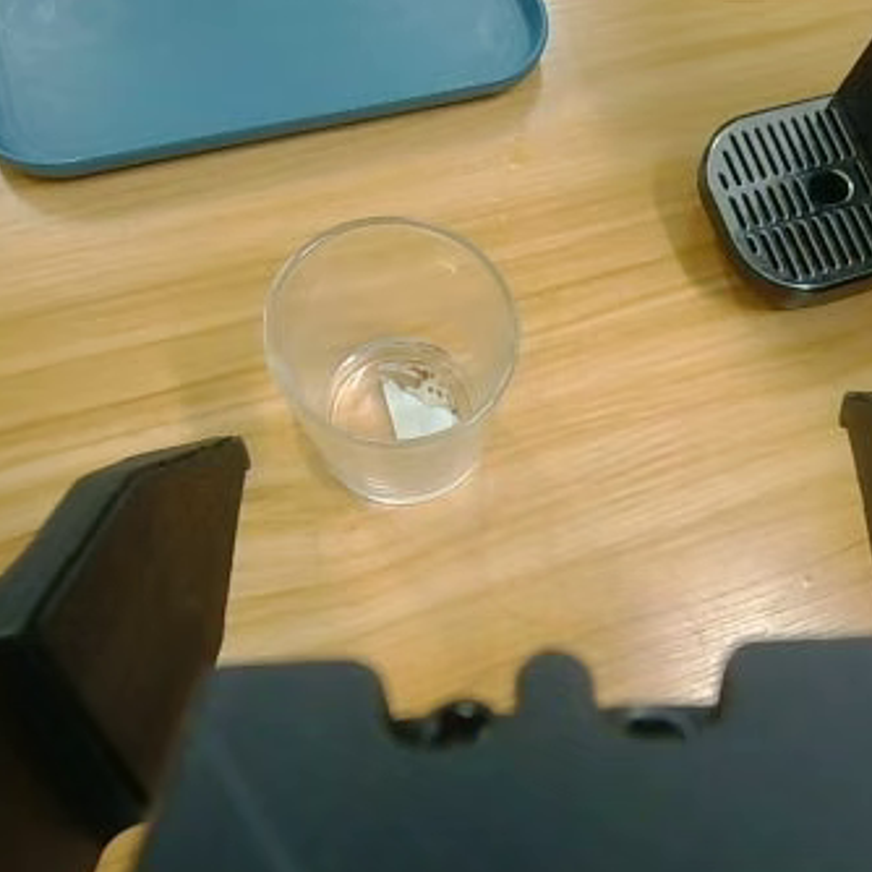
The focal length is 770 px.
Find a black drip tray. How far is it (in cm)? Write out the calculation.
Pixel: (802, 212)
Edges: (752, 117), (842, 293)
Size in pixels = √((842 − 752)² + (293 − 117)²) = 198 px
Real size ≈ 8.5 cm
Depth = focal length × real size / size in pixels = 770 × 8.5 / 198 = 33.1 cm
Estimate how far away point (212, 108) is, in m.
0.32
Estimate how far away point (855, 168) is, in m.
0.33
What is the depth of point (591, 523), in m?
0.30
